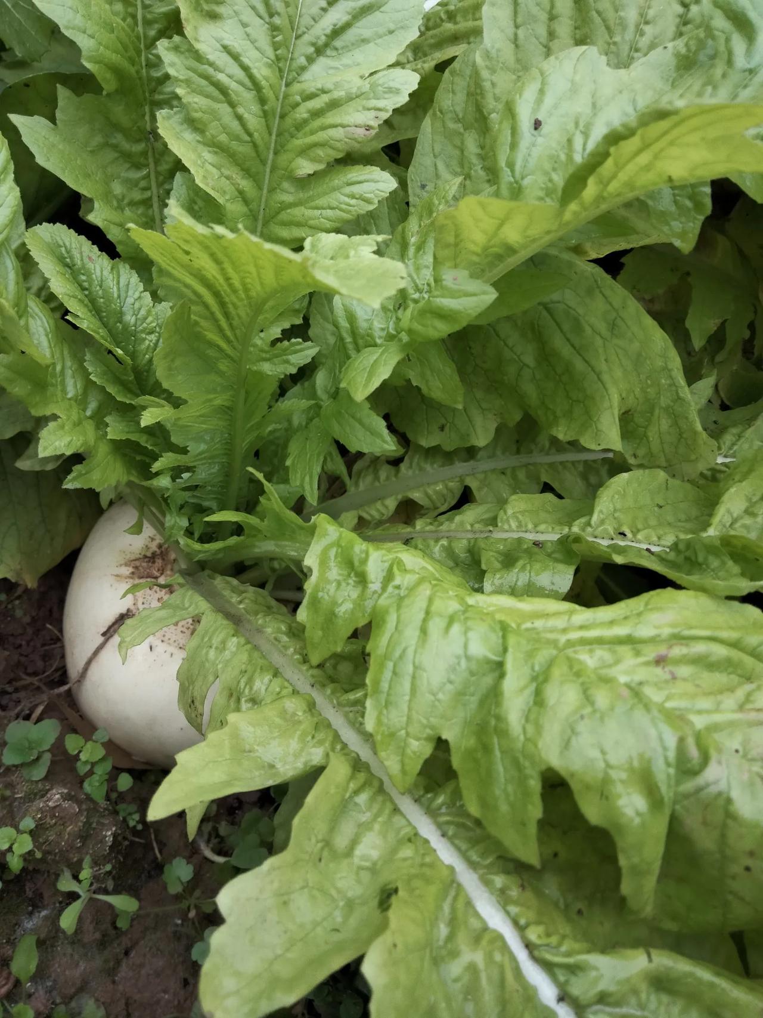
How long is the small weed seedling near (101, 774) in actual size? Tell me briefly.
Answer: Somewhere around 2.3 in.
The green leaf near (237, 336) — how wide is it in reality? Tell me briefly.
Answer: 4.0 in or so.
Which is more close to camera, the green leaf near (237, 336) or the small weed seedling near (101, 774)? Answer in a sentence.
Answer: The green leaf is closer to the camera.
